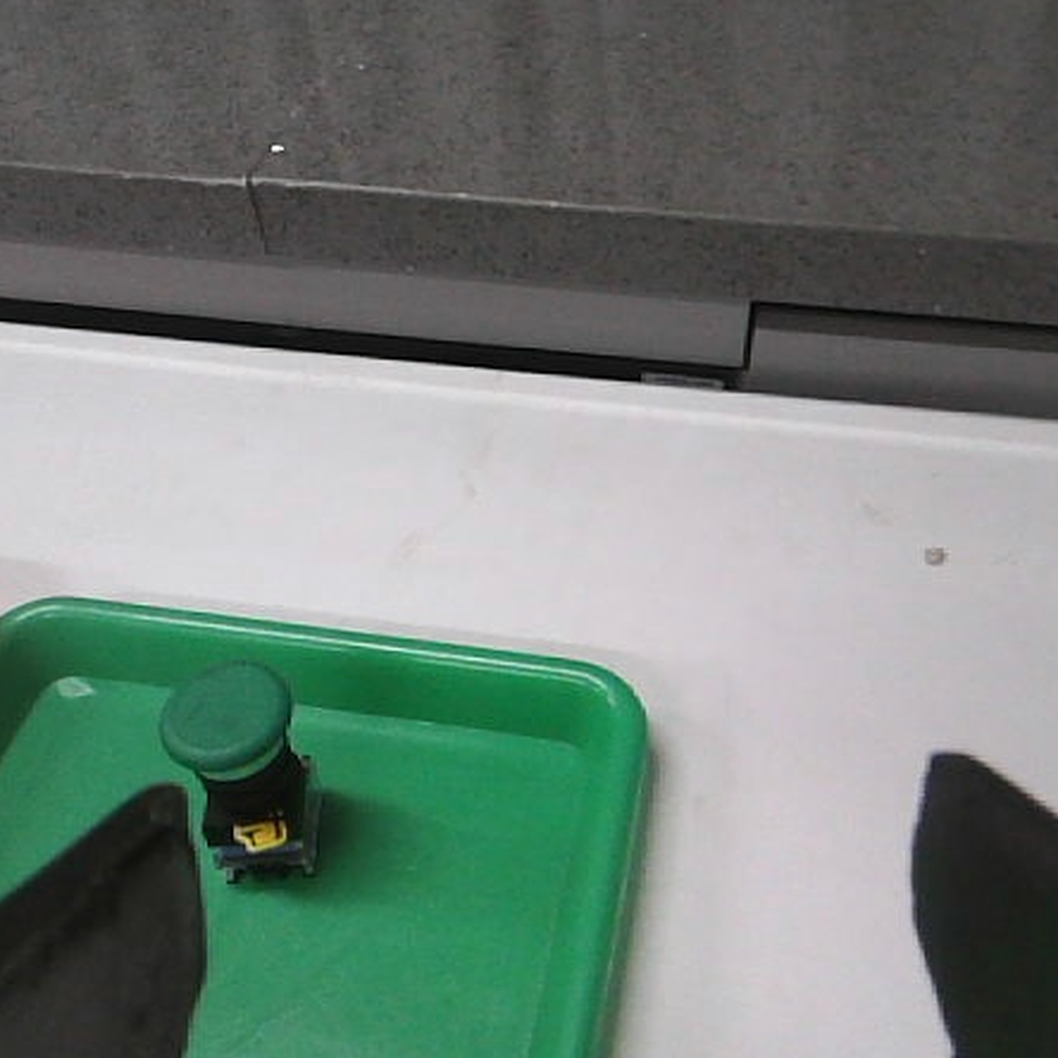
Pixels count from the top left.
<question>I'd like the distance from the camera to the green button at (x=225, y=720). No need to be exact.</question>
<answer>34 cm</answer>
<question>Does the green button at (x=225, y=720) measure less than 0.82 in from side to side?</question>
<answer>No</answer>
